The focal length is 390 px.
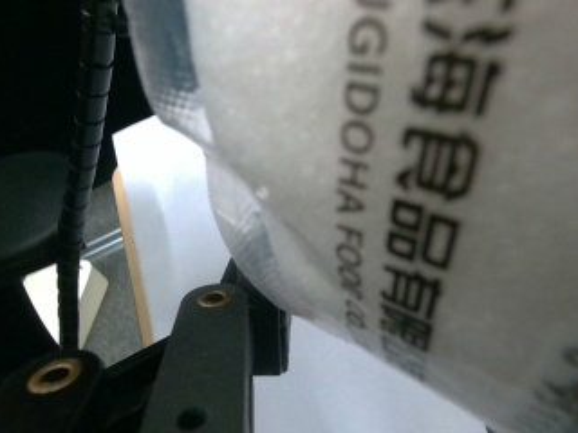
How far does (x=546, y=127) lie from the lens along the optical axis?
0.118ft

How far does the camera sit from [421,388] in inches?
6.53

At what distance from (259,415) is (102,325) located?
104.4 centimetres

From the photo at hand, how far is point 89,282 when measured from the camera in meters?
1.08

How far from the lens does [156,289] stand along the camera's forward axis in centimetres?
24.1

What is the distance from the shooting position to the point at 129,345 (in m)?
1.03

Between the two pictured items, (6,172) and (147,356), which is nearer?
(147,356)

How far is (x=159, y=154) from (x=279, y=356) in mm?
259

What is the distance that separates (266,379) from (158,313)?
8.0cm

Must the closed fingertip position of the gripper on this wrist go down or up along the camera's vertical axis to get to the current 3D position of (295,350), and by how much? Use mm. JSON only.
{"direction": "down", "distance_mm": 60}

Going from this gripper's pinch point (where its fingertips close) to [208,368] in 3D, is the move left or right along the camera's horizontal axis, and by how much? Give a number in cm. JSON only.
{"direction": "left", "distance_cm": 3.0}

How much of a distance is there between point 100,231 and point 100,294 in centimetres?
22.4

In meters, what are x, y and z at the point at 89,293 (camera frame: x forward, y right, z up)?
(1.082, -0.531, -0.205)

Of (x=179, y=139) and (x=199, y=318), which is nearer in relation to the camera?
(x=199, y=318)

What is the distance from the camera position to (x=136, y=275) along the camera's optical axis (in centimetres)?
25.7

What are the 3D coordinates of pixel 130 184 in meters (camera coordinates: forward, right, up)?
(0.307, -0.120, 0.024)

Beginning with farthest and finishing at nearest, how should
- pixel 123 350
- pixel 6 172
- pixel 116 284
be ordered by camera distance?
pixel 116 284
pixel 123 350
pixel 6 172

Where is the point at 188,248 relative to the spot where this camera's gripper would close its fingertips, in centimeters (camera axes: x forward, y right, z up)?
(14.1, -7.9, -1.4)

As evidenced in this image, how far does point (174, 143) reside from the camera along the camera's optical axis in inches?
12.62

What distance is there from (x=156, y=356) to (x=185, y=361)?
1.7cm

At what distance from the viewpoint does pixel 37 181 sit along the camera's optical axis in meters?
0.23

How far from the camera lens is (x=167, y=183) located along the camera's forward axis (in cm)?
29.6

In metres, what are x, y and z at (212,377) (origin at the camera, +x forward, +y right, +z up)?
(0.063, -0.012, -0.026)

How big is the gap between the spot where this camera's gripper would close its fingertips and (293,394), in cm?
10.3

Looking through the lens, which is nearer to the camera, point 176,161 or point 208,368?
point 208,368

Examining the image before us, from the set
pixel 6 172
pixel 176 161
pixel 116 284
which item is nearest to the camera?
pixel 6 172
